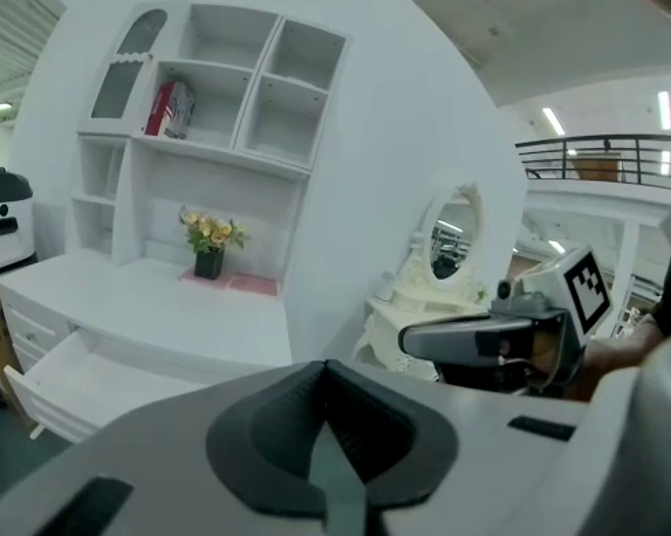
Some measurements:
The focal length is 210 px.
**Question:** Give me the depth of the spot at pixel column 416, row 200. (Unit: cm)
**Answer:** That's 115.7 centimetres.

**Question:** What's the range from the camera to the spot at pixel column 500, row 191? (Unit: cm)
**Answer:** Looks like 136.8 centimetres.

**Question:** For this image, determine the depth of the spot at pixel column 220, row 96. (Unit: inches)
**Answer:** It's roughly 28.2 inches from the lens.

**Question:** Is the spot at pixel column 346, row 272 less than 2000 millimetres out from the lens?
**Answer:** Yes

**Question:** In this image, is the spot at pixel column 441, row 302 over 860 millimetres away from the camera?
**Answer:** Yes

